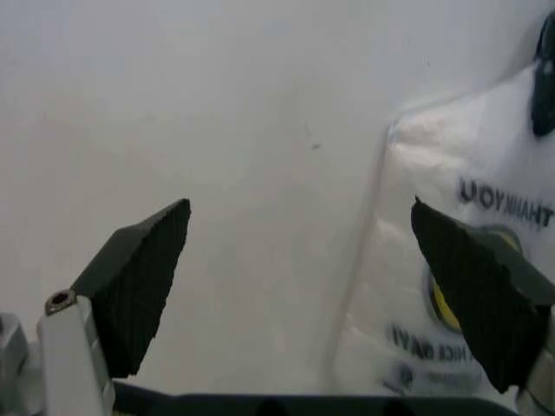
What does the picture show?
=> A gripper with two dark fingers is over a plain pale surface, with a white plastic bag printed with mirrored text and a yellow design on the right.
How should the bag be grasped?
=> Pinch a loose fold of the thin plastic gently and lift slowly so it doesn't tear.
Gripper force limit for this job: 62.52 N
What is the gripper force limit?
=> 62.52 N
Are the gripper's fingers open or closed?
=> The gripper's fingers are open, with a wide gap between them.
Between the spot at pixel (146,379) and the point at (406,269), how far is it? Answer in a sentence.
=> As the crow flies, the point at (406,269) to the spot at pixel (146,379) is 448 mm.
